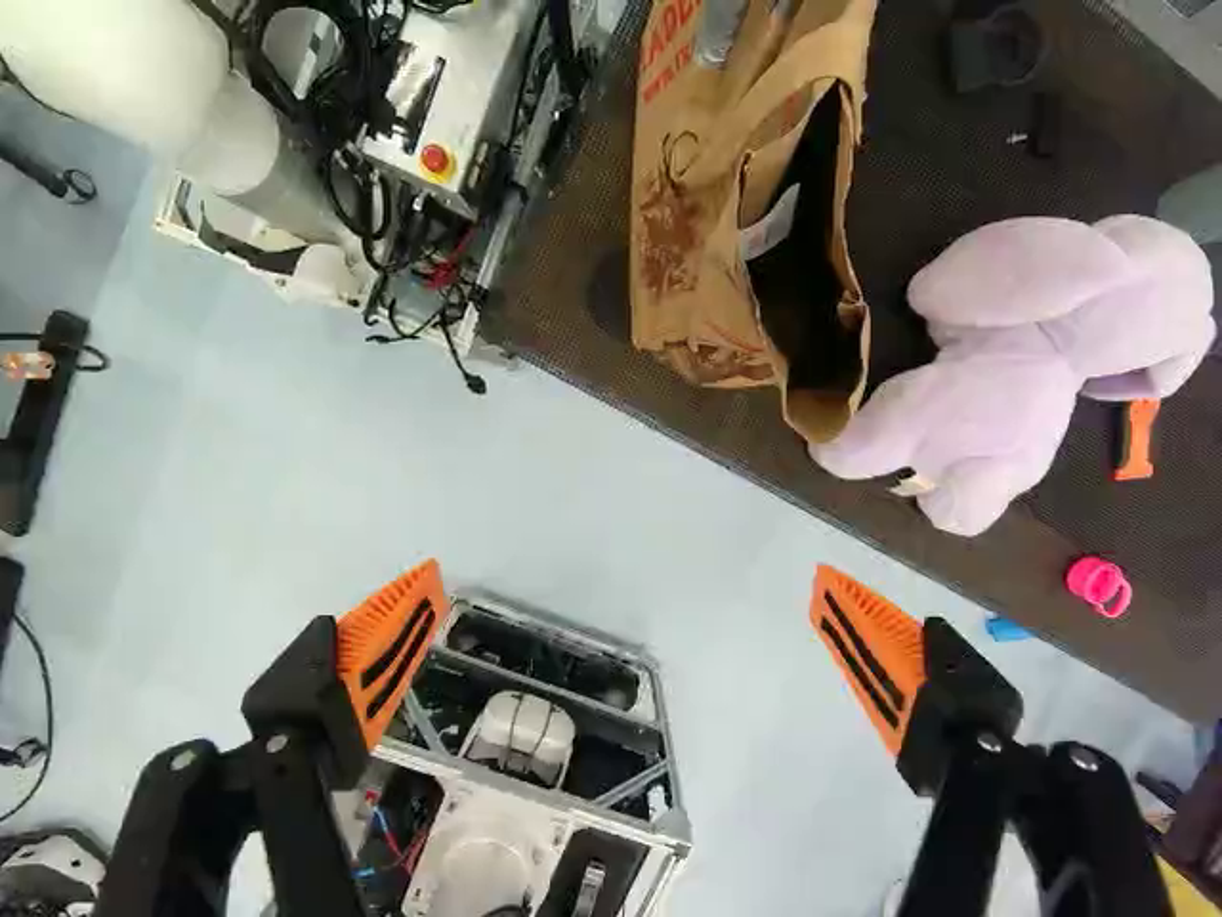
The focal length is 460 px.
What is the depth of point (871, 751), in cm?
133.8
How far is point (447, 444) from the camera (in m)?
1.131
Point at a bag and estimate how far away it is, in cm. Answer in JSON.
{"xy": [766, 153], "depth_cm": 17.2}
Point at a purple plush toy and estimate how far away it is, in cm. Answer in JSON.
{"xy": [1045, 310], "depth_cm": 34.2}
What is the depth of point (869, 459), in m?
0.447
